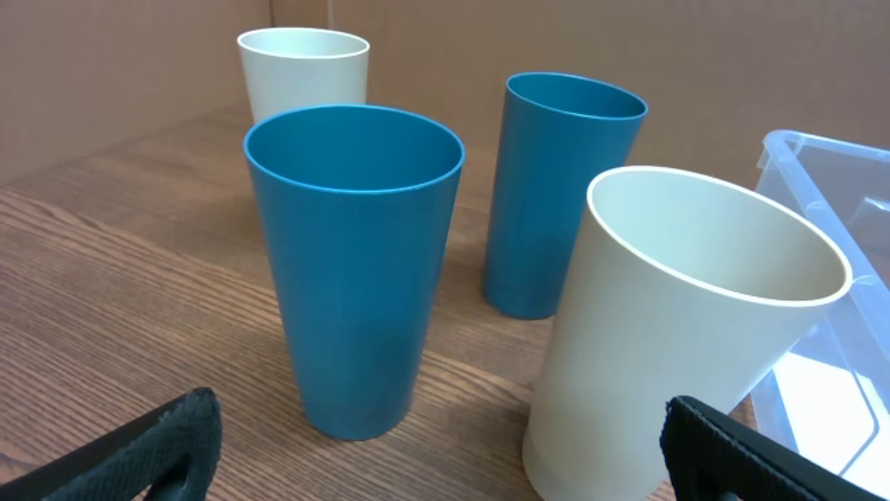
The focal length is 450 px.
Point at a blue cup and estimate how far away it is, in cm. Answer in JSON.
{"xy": [356, 164], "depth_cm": 23.7}
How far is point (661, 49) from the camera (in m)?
0.49
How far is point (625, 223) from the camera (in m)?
0.21
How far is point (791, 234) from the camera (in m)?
0.18
